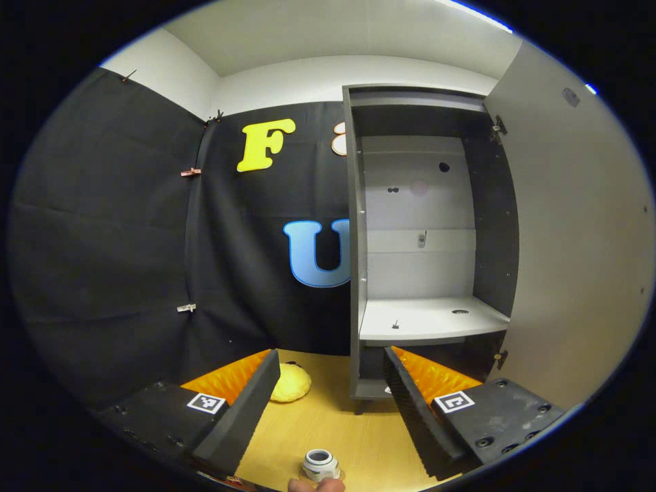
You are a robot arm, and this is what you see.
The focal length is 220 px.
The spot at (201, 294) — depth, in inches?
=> Roughly 36.7 in from the viewpoint.
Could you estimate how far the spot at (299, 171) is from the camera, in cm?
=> It's 89.0 cm away.
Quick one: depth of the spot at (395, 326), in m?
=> Maybe 0.440 m.
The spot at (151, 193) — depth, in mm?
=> Around 677 mm.
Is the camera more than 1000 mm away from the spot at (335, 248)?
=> No.
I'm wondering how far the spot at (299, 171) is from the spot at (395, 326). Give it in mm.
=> 773 mm
